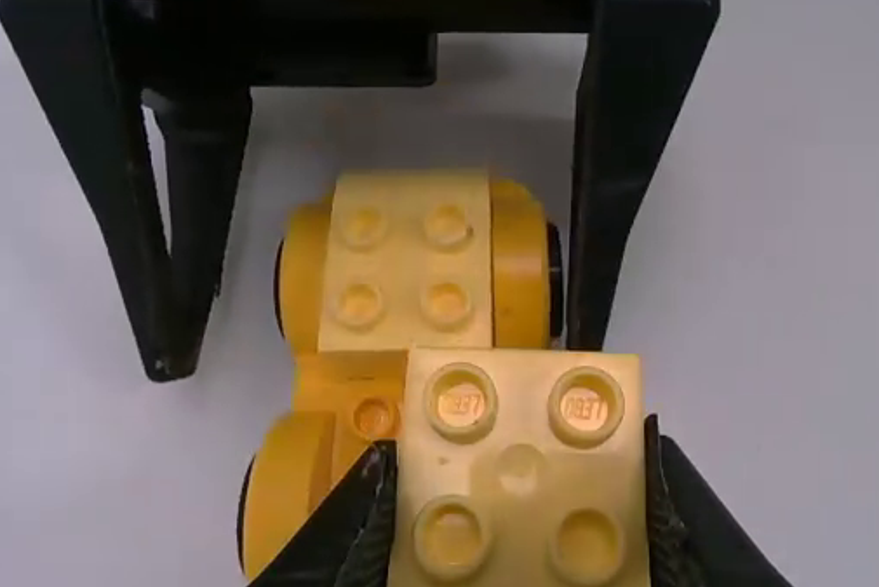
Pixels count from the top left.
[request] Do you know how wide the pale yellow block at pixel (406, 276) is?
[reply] 3.1 cm
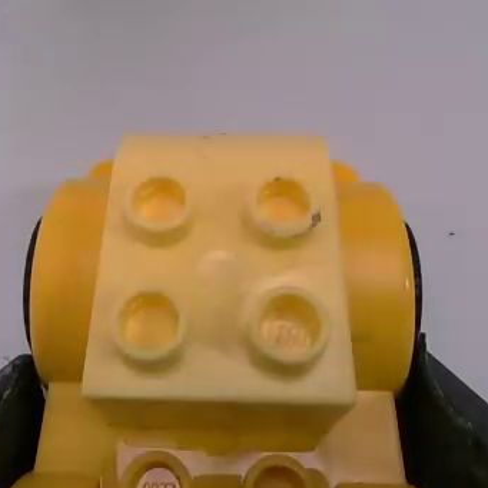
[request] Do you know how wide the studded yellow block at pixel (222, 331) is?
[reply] 3.3 cm
